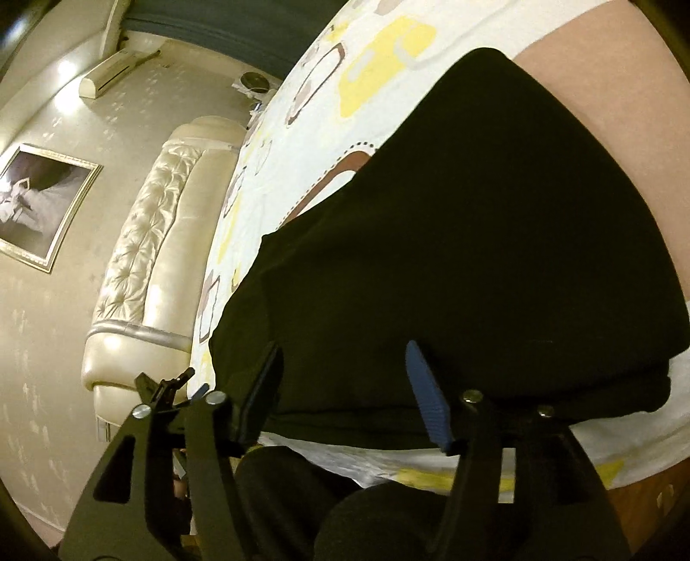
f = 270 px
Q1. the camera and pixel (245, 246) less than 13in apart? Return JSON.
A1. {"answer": false}

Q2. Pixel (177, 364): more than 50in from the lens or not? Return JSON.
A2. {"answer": false}

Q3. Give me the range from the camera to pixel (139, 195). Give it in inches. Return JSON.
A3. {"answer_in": 48.2}

